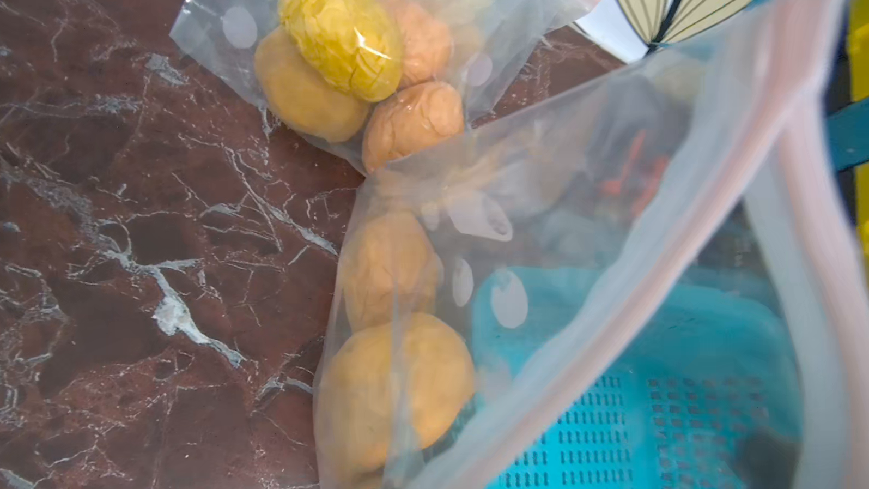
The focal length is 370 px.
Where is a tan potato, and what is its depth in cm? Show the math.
Pixel: (419, 118)
Edges: (363, 142), (460, 98)
Span in pixels = √((460 − 363)² + (142 − 98)²) = 107 px
Physical span ≈ 7.7 cm
Depth = focal length × physical span ÷ span in pixels = 370 × 7.7 ÷ 107 = 26.6 cm
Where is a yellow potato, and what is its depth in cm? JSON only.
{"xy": [335, 20], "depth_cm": 21.5}
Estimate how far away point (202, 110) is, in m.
0.289
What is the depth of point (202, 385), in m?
0.249
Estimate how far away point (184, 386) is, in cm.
24.6
